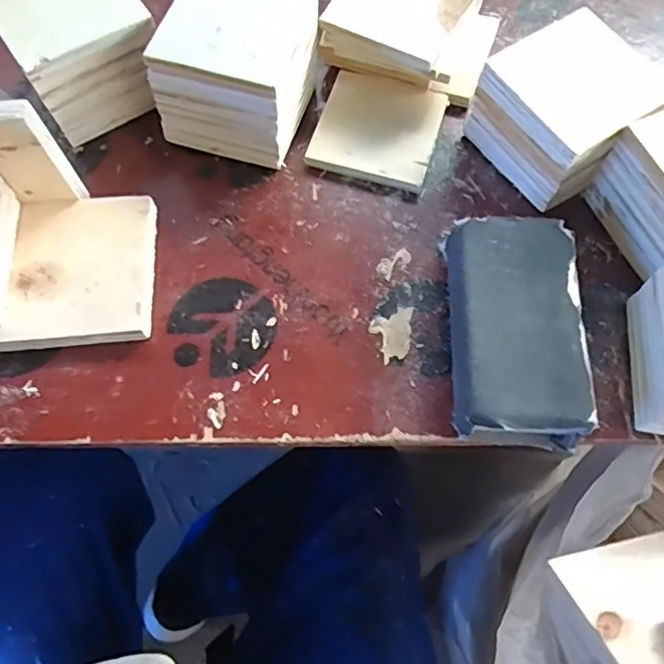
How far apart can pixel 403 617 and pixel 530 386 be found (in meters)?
0.243

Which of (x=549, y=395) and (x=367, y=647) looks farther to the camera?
(x=367, y=647)

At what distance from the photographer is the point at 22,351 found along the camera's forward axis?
372mm

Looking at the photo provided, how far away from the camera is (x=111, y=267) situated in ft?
1.255

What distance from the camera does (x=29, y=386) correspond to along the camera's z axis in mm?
367

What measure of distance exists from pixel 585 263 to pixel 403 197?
5.34 inches

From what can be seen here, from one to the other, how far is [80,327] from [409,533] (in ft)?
1.047

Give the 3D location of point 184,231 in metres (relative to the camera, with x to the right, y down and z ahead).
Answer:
(-0.104, -0.072, 0.415)

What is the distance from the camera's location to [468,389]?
0.335 m

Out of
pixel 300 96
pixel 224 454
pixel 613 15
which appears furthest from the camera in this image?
pixel 224 454

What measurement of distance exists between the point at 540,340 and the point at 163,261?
0.827ft

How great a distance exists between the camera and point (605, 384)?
14.51 inches

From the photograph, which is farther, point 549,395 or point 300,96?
point 300,96

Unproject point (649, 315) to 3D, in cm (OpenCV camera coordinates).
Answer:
(19.7, -1.0, 35.7)

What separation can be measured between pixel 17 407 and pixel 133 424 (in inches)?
2.87

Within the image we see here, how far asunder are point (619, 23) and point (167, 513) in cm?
88.4

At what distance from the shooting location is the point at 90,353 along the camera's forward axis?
0.377m

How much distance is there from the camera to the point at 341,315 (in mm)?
389

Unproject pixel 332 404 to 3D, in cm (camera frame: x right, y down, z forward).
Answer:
(0.1, 4.5, 36.3)

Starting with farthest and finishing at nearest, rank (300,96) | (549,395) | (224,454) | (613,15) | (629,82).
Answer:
1. (224,454)
2. (613,15)
3. (300,96)
4. (629,82)
5. (549,395)

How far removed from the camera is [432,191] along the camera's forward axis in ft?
1.405

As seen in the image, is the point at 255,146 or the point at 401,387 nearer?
the point at 401,387

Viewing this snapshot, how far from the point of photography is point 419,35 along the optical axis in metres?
0.399
